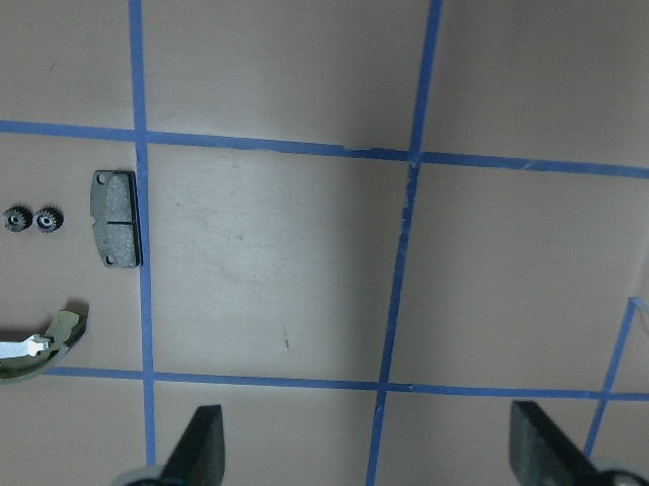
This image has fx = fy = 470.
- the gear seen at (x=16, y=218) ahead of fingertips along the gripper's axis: 26 centimeters
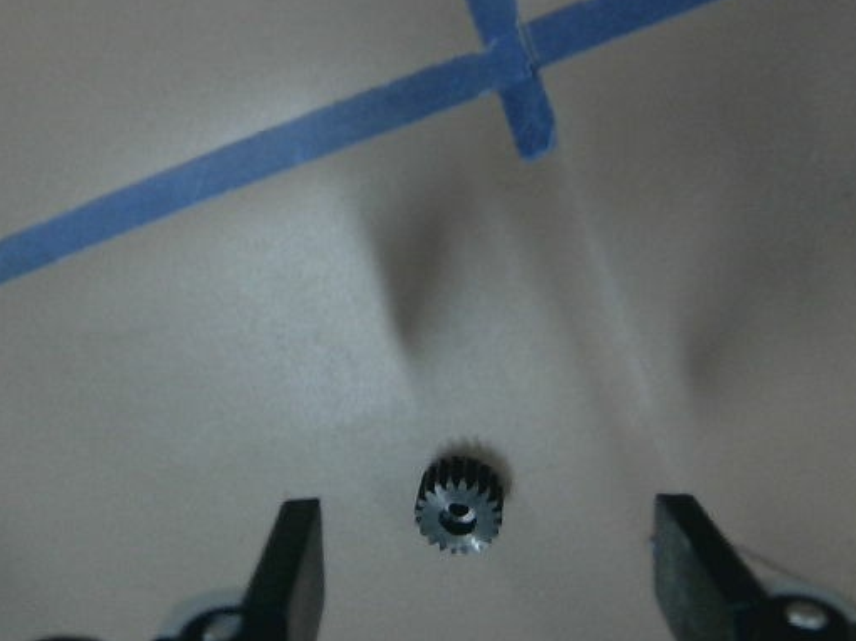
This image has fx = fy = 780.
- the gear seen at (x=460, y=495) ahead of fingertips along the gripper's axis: 3 centimeters
